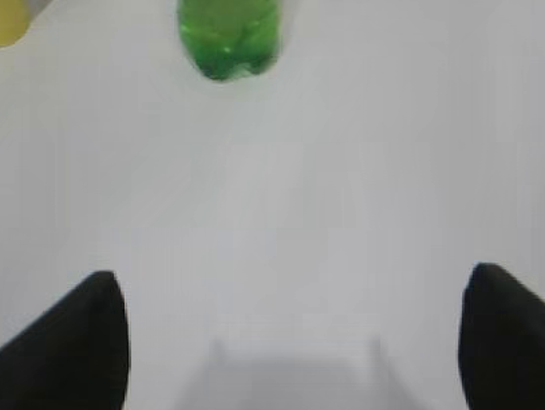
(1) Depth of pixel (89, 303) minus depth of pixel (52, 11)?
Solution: -27.1 cm.
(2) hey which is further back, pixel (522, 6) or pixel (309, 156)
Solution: Pixel (522, 6).
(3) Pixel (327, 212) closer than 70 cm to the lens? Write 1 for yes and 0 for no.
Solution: 1
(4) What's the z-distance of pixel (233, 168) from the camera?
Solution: 30.9 cm.
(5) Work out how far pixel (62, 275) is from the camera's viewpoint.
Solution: 28.1 cm.
